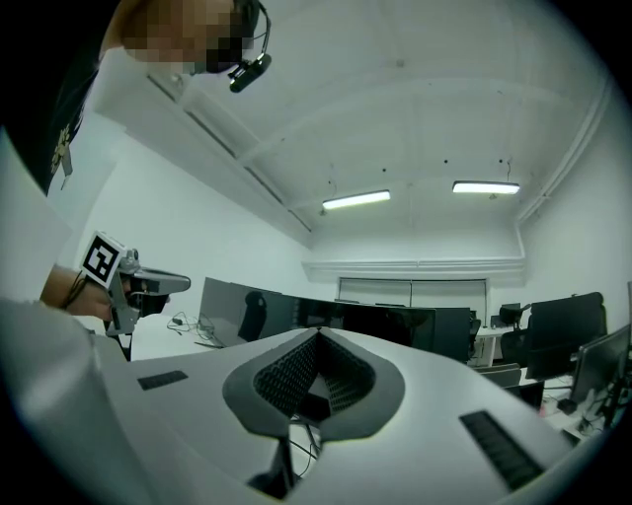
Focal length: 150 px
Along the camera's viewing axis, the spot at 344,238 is 4.14 metres out.
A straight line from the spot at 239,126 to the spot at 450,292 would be 5.52 metres long.
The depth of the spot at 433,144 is 1.71 metres.
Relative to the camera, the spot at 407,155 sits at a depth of 2.05 metres.
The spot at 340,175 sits 2.78 metres from the camera.
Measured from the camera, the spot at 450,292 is 2.78 metres away.
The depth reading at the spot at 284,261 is 3.52 metres.
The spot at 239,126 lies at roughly 1.92 metres from the camera.
